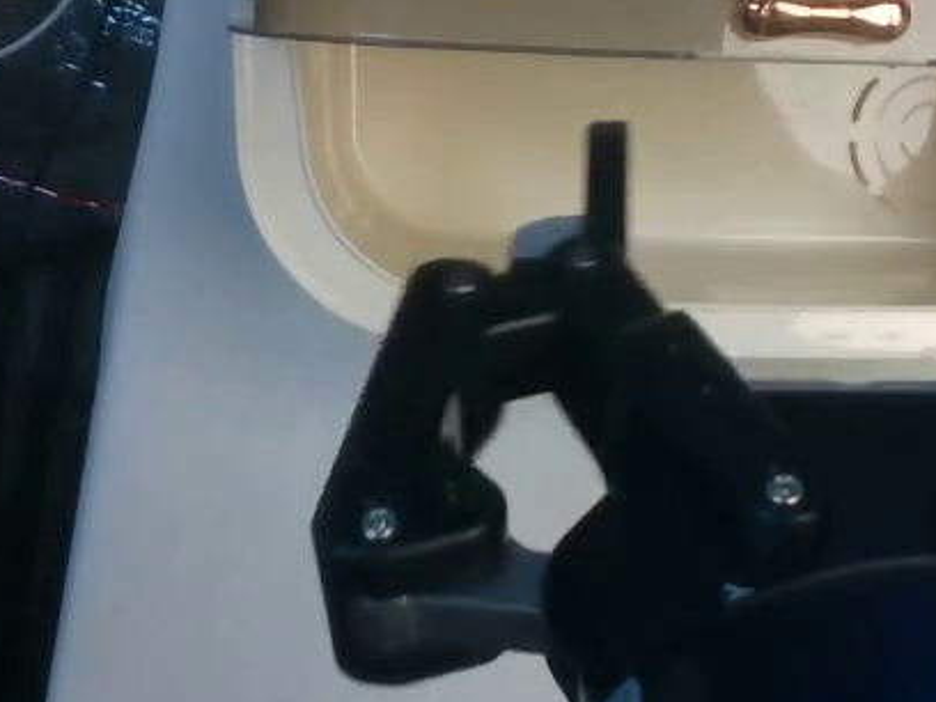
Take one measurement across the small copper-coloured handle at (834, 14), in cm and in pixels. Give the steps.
Real span ≈ 4.5 cm
Opposite edges: (735, 12), (911, 16)
Apparent span = √((911 − 735)² + (16 − 12)²) = 176 px
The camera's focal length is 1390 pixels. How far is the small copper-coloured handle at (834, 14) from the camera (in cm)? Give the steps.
Depth = focal length × real span / apparent span = 1390 × 4.5 / 176 = 35.5 cm
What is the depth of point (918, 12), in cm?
35.9
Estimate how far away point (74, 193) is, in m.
1.41
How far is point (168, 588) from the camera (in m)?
0.67
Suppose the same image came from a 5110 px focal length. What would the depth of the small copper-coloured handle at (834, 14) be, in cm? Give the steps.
Depth = focal length × real span / apparent span = 5110 × 4.5 / 176 = 130.7 cm
